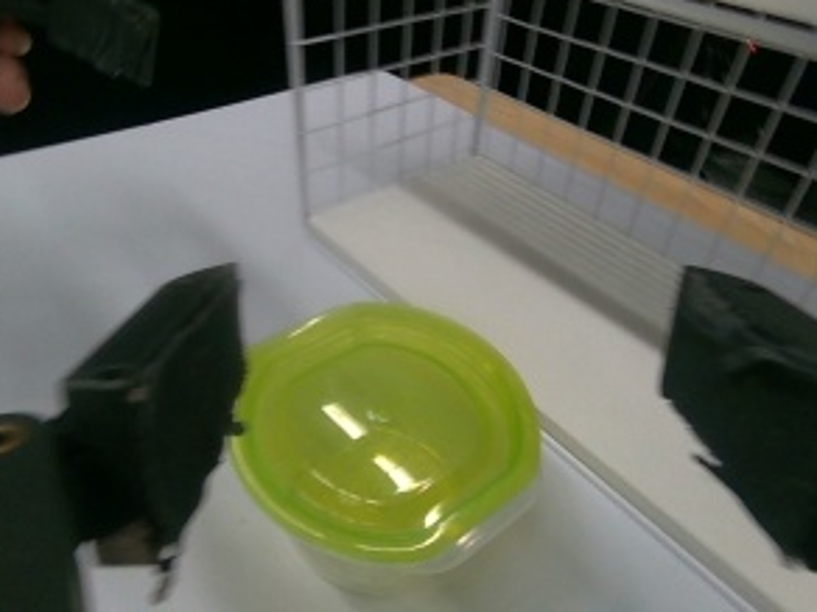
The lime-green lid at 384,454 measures 9.7 cm across.
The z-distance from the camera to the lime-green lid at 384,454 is 20.3 cm.
